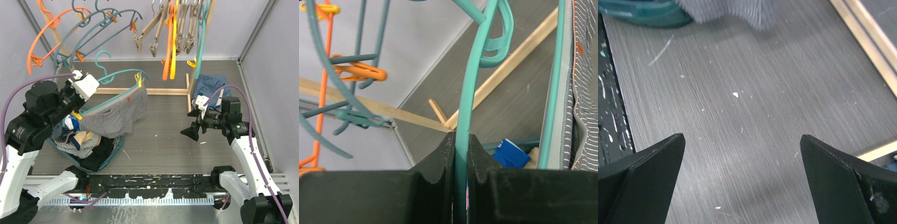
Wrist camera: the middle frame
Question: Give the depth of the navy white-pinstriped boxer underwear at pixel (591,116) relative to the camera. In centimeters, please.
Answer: Approx. 19.5 centimeters

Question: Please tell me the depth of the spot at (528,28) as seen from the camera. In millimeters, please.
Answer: Approx. 567 millimeters

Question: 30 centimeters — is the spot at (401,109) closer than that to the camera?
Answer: No

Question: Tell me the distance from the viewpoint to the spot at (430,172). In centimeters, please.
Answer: Approx. 7.7 centimeters

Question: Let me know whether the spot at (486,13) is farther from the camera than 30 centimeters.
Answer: No

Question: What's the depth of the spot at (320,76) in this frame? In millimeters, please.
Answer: Approx. 629 millimeters

